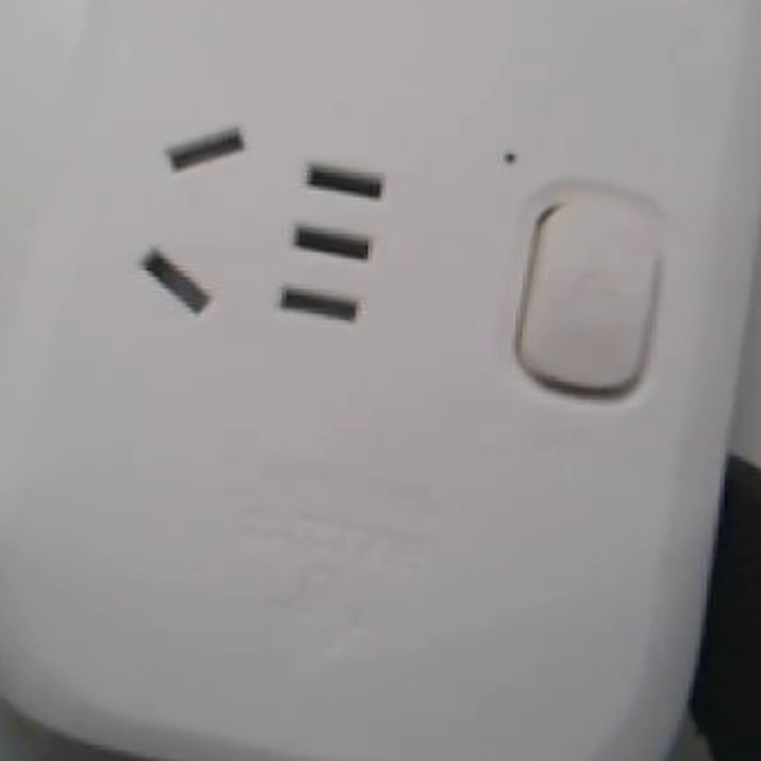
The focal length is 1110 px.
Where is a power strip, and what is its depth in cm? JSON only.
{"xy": [344, 489], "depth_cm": 9.9}
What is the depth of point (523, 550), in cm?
10.0
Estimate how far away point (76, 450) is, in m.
0.097
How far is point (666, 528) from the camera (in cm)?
10.1
